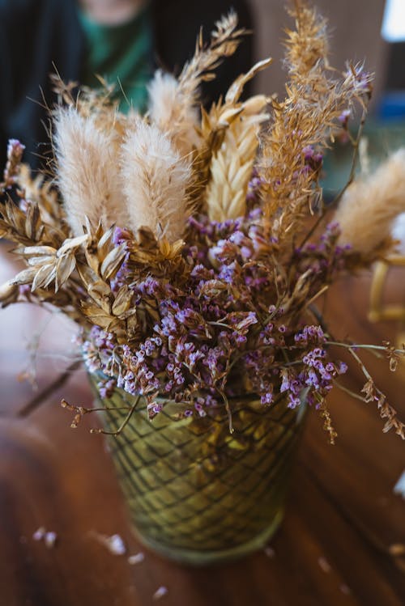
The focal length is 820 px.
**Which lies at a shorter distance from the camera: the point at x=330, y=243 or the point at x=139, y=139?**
That's the point at x=139, y=139.

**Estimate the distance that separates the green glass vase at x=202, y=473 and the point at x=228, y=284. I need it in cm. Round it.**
Roughly 10 cm in a straight line.

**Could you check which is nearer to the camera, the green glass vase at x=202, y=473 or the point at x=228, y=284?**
That would be the point at x=228, y=284.

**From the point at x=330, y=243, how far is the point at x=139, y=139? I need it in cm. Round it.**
The distance is about 11 cm.

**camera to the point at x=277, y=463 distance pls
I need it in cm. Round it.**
I'd say 37 cm.

